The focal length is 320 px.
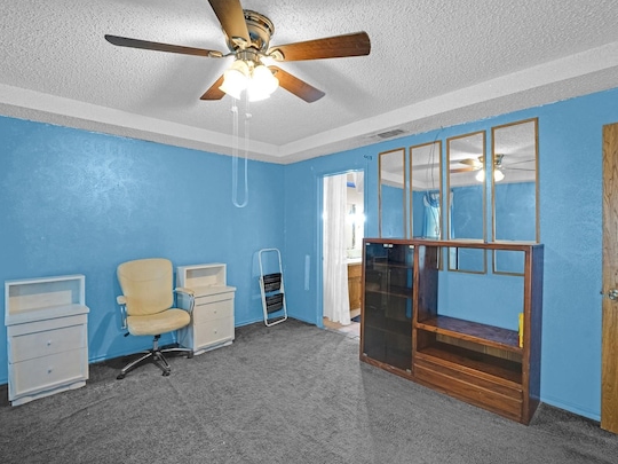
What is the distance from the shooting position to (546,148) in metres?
2.68

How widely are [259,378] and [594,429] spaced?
2.50 metres

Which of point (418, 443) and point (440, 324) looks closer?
point (418, 443)

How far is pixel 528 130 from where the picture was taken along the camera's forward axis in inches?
109

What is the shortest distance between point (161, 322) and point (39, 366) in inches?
37.7

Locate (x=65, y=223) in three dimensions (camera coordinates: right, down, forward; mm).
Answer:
(-2393, -79, 2973)

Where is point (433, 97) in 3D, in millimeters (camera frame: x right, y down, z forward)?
(1076, -1175, 2877)

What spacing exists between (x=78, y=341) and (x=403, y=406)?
2765 mm

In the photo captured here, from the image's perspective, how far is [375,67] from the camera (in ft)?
7.58

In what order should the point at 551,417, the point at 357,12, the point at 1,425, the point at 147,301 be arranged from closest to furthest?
the point at 357,12, the point at 1,425, the point at 551,417, the point at 147,301

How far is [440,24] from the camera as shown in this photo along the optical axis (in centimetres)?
185

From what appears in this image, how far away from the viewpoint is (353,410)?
8.07 ft

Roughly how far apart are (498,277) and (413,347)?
97 centimetres

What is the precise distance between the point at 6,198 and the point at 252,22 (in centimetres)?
270

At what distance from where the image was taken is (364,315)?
3.44 m

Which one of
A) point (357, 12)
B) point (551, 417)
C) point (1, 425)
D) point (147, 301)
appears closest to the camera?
point (357, 12)

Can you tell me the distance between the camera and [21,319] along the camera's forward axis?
2.36 meters

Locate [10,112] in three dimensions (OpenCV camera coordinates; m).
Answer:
(-2.57, -1.02, 2.57)

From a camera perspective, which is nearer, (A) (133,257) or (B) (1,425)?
(B) (1,425)

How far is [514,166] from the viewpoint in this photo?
2.84 metres

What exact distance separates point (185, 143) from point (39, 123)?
4.48 feet

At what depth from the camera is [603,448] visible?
2.15m

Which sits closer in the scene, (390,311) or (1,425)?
(1,425)
